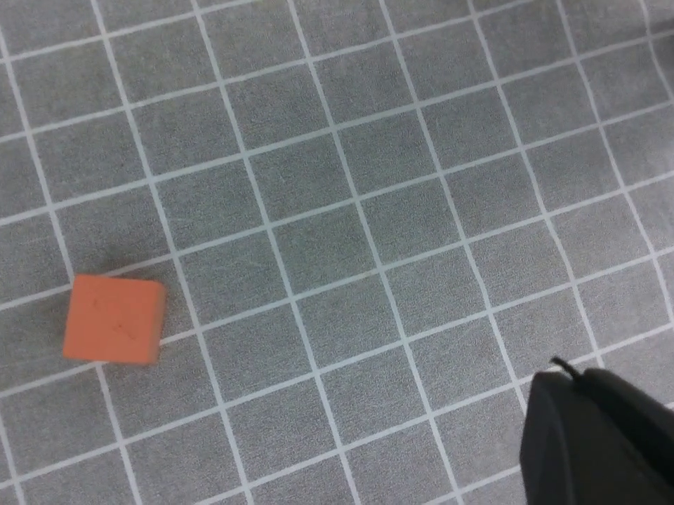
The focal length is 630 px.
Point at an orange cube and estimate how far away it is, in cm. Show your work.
Position in the image: (116, 306)
Edge pixels: (110, 361), (118, 278)
Span in pixels = √((118 - 110)² + (361 - 278)²) = 83 px
True span ≈ 3.5 cm
Distance = focal length · true span / span in pixels = 630 · 3.5 / 83 = 26.6 cm
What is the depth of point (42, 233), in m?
0.304
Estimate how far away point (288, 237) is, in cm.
32.2
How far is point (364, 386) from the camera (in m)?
0.317
